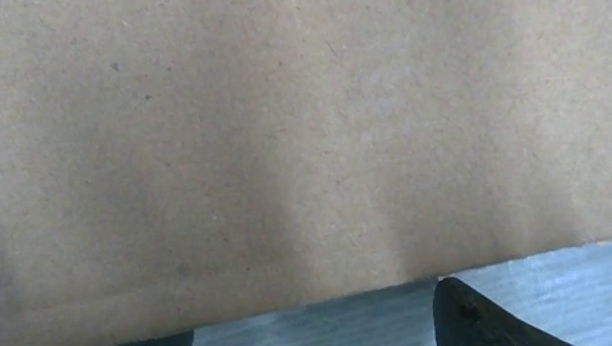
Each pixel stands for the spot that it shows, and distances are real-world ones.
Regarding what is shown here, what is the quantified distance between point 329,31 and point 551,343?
63 mm

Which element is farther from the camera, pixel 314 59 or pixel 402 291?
pixel 402 291

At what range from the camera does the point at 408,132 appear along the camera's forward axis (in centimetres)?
9.1

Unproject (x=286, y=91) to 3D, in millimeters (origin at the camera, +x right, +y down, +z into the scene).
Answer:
(-3, -12, 89)

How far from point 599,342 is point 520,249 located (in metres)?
0.085

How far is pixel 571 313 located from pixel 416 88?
0.325 feet

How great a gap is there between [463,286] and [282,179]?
0.066 meters

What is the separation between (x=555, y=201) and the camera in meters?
0.093

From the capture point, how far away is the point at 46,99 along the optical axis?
8.7 cm

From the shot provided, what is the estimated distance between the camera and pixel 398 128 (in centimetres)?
9.1

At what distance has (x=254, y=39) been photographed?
8.9 centimetres

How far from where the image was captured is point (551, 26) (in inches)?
3.63

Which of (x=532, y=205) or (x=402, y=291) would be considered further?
(x=402, y=291)

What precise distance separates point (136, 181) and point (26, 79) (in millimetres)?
22

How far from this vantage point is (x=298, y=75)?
8.9cm

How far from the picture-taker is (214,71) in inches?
3.48

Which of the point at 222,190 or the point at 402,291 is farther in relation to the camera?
the point at 402,291

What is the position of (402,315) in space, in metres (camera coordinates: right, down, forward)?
(0.026, 0.039, 0.153)

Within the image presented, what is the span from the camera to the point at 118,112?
88 millimetres

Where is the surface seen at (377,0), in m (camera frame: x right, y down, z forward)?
(0.011, -0.026, 0.090)
